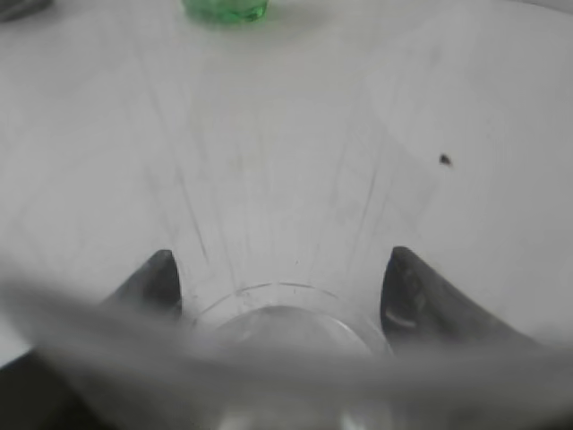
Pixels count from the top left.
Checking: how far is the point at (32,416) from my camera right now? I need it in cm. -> The point at (32,416) sits about 5.5 centimeters away.
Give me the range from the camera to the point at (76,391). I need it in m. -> Its depth is about 0.065 meters.
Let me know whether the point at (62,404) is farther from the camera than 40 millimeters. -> Yes.
